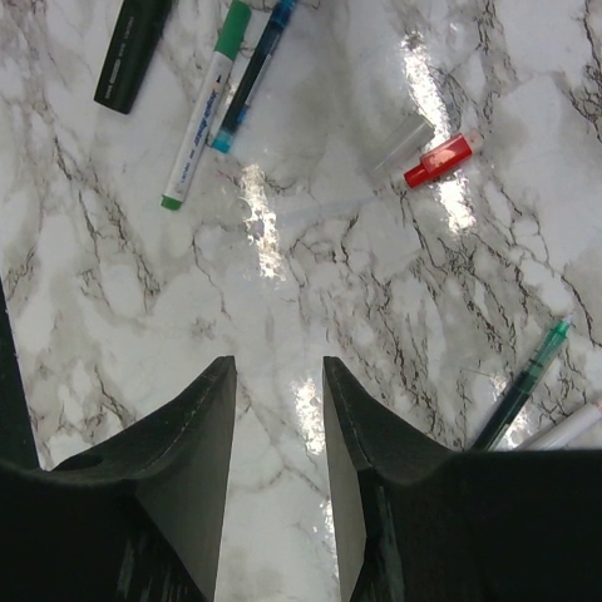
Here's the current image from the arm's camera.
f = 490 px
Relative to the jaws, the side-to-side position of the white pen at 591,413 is 0.148 m right.
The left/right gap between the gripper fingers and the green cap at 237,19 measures 0.026 m left.
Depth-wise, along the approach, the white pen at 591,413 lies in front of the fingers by 0.029 m.
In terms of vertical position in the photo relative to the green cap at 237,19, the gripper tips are further down.
